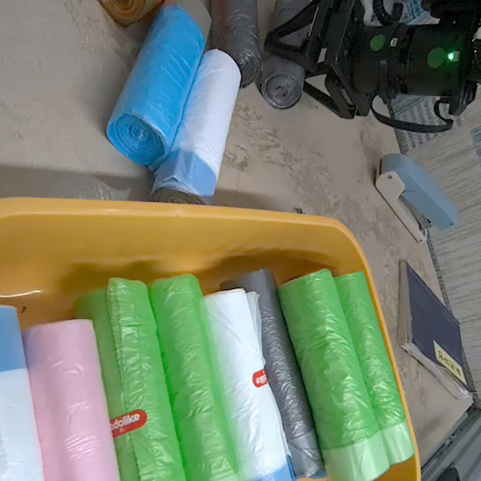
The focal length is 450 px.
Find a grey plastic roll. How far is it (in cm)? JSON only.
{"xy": [280, 356], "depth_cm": 33.8}
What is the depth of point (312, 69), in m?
0.46
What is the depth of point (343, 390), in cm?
32.9
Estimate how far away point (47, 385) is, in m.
0.22
